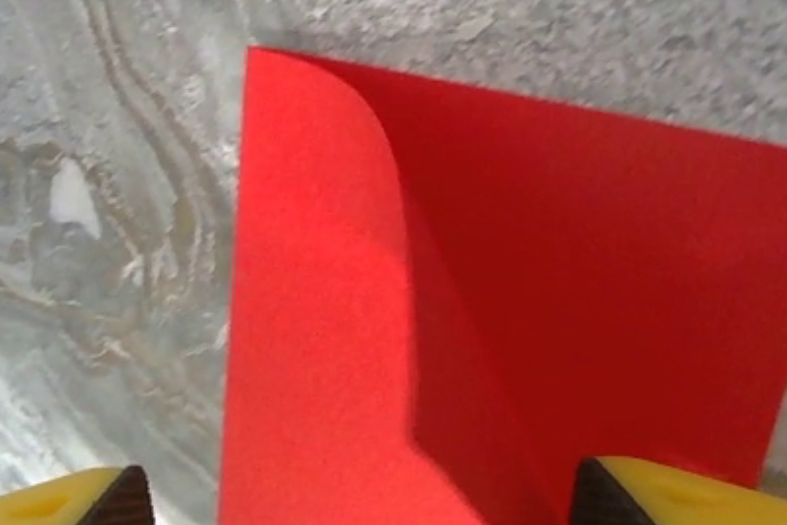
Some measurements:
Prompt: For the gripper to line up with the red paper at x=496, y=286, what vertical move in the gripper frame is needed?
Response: 0.5 inches up

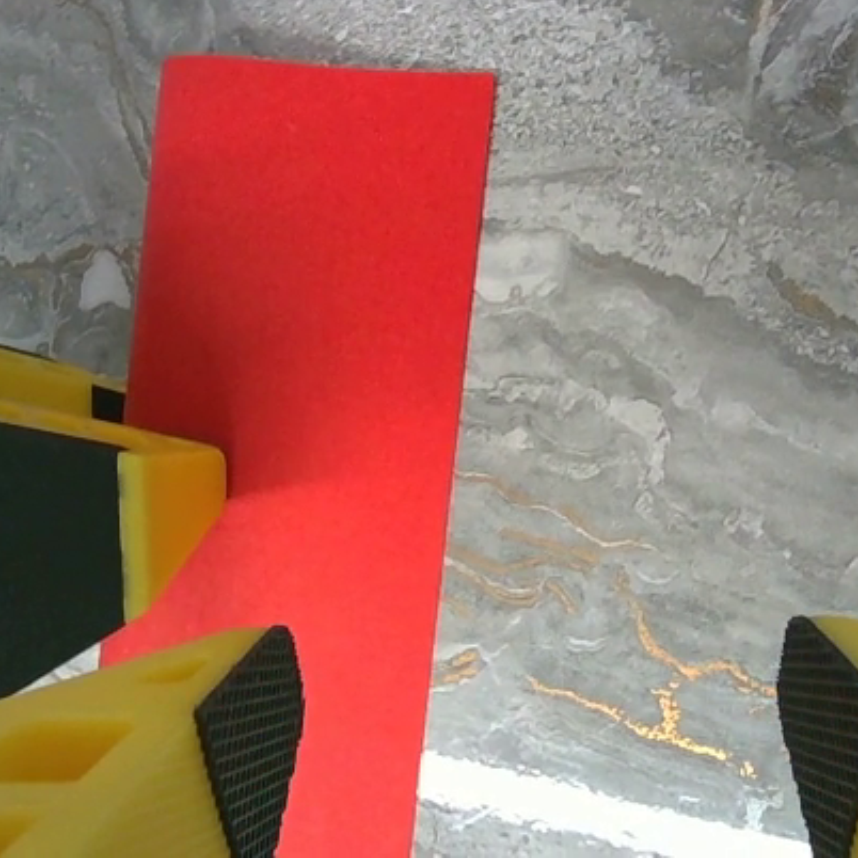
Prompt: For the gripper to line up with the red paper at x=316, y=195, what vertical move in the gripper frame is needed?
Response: 0.7 inches up

